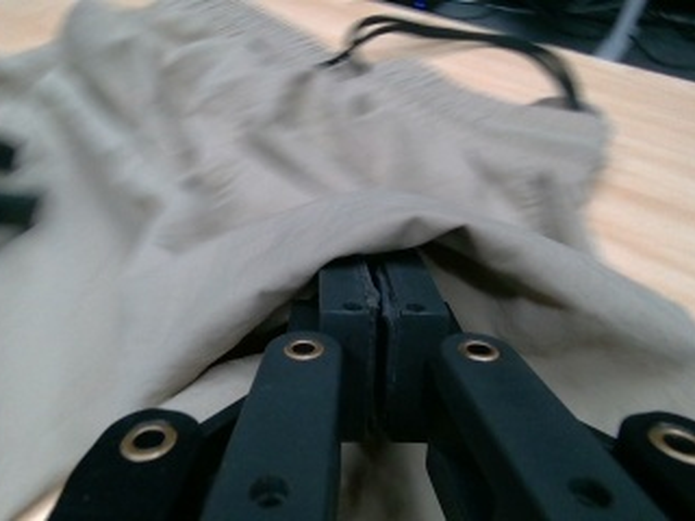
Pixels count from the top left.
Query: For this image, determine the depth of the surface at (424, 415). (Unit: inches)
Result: Approximately 3 inches.
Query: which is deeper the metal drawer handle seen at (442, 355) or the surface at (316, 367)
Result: I can't tell, because I don't see any metal drawer handle.
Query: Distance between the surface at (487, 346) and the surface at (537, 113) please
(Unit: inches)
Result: It comes to 10 inches.
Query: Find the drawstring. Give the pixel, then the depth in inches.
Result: (483, 40), 15 inches
